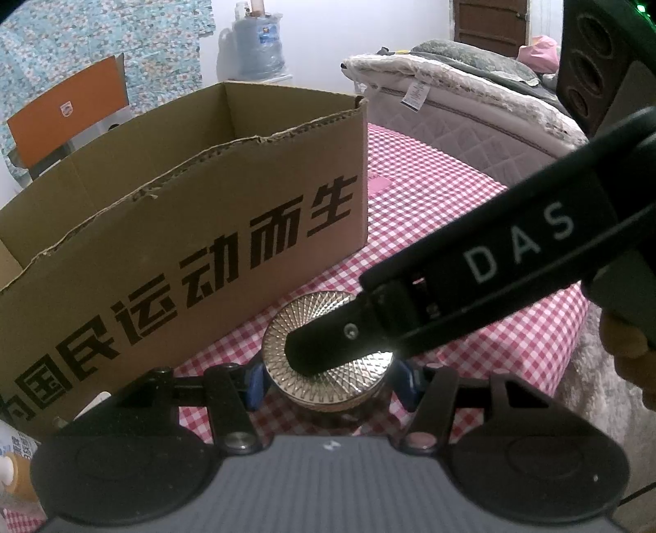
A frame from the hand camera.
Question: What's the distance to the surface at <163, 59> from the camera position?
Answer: 1142 mm

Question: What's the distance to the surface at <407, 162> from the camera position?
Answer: 315 mm

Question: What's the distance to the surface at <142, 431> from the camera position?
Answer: 56 mm

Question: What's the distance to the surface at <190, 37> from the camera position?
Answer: 1146 mm

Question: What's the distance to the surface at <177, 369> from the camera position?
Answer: 168 mm

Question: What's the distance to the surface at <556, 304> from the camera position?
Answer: 175 mm

